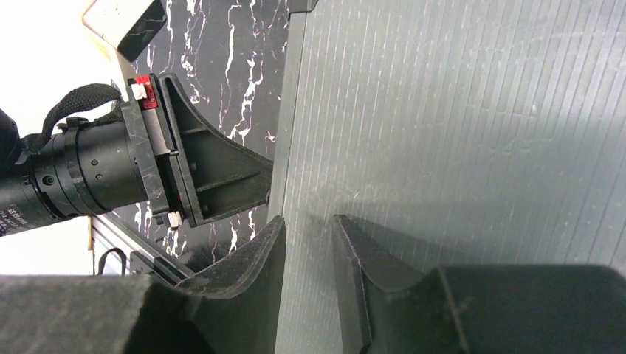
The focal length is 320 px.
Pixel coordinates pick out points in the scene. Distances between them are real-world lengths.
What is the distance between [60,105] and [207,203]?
0.329ft

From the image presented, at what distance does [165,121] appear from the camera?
19.5 centimetres

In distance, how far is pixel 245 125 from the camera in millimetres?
343

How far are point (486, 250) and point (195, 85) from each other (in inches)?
15.03

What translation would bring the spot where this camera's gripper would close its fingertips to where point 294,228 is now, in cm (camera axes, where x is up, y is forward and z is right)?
(-0.7, 2.3, -0.8)

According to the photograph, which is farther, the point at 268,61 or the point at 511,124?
the point at 268,61

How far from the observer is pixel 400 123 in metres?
0.13

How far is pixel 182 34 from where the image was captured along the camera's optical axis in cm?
40.6

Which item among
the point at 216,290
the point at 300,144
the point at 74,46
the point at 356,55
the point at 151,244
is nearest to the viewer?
the point at 216,290

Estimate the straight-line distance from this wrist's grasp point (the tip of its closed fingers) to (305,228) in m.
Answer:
0.02

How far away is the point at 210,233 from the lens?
404 mm

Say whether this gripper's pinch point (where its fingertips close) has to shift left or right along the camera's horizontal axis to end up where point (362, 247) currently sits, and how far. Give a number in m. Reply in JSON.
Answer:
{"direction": "right", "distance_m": 0.017}

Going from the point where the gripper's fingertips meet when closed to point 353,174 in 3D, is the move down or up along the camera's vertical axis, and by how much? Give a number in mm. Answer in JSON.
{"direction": "up", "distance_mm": 22}

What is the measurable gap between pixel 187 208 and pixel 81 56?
0.59 metres

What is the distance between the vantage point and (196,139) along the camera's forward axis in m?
0.21

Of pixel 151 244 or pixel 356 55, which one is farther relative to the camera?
pixel 151 244

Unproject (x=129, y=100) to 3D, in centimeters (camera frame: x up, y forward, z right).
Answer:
(4.7, 18.5, -10.7)

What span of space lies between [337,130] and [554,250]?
92 mm

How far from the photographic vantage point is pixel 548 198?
0.325 feet

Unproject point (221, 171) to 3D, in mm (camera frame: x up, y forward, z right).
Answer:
(6, 221, -64)

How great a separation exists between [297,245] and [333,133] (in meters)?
0.06

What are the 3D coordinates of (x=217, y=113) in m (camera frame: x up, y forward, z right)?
(0.078, 0.373, -0.112)

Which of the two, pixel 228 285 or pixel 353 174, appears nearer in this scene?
pixel 228 285

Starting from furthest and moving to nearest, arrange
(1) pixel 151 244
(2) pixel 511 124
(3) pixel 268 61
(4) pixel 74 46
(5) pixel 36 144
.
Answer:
(4) pixel 74 46, (1) pixel 151 244, (3) pixel 268 61, (5) pixel 36 144, (2) pixel 511 124

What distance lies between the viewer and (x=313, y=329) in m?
0.17

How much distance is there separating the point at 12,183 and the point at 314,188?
17.3cm

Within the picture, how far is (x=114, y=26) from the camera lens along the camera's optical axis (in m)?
0.19
